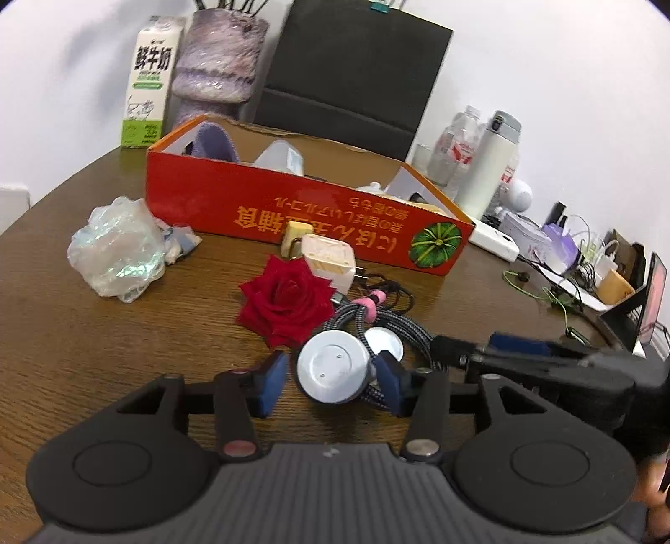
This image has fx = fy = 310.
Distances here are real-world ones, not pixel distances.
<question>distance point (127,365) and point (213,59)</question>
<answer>Estimated: 417mm.</answer>
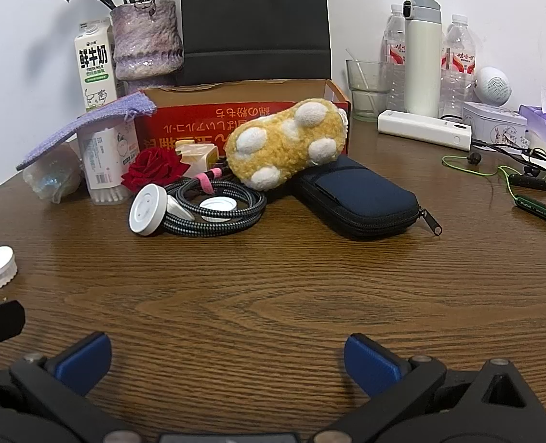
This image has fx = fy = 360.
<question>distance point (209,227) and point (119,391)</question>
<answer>Estimated: 139mm.</answer>
